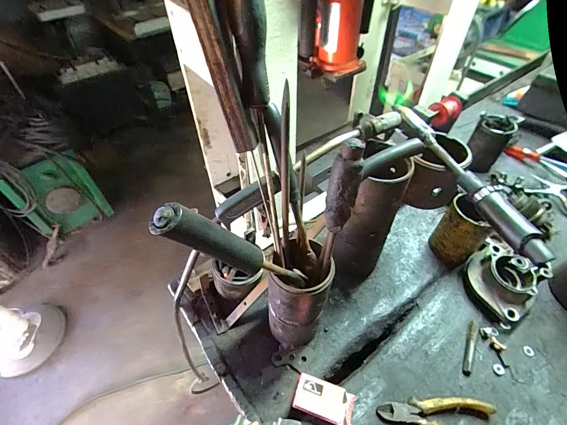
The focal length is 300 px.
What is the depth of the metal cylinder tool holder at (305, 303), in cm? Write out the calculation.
Opposite edges: (295, 238), (286, 350)
Real span ≈ 15.4 cm
Span in pixels = sqrt((295 - 286)^2 + (350 - 238)^2) = 112 px
Depth = focal length * real span / span in pixels = 300 * 15.4 / 112 = 41.2 cm
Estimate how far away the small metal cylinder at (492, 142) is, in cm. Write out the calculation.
Opposite edges: (502, 115), (475, 172)
Real span ≈ 14.7 cm
Span in pixels = sqrt((502 - 475)^2 + (172 - 115)^2) = 63 px
Depth = focal length * real span / span in pixels = 300 * 14.7 / 63 = 70.0 cm
